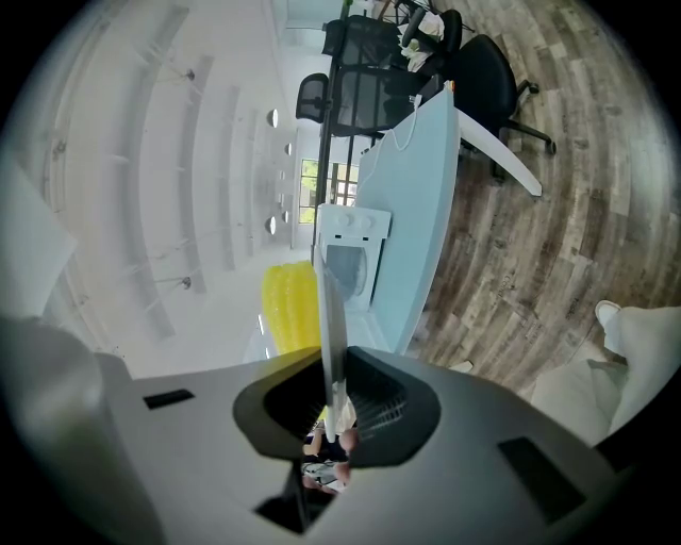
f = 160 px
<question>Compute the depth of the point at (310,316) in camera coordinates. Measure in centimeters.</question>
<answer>Close to 10.5 cm.</answer>
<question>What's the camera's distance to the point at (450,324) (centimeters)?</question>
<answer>Roughly 108.1 cm from the viewpoint.</answer>
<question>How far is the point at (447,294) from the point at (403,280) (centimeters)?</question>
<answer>Roughly 94.3 cm in a straight line.</answer>
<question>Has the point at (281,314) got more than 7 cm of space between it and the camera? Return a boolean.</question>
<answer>true</answer>
